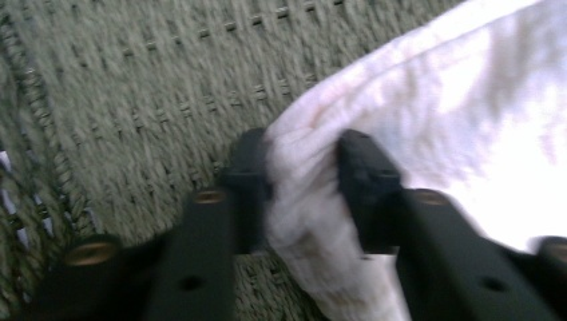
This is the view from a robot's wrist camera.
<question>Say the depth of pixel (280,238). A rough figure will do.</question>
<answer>Estimated at 10 cm.</answer>
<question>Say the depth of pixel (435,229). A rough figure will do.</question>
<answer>Estimated at 6 cm.</answer>
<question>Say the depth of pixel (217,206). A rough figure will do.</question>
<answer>Estimated at 7 cm.</answer>
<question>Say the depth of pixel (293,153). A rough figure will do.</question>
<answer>Estimated at 9 cm.</answer>
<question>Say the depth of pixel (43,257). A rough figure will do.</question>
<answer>Estimated at 10 cm.</answer>
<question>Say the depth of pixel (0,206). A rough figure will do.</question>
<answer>Estimated at 10 cm.</answer>
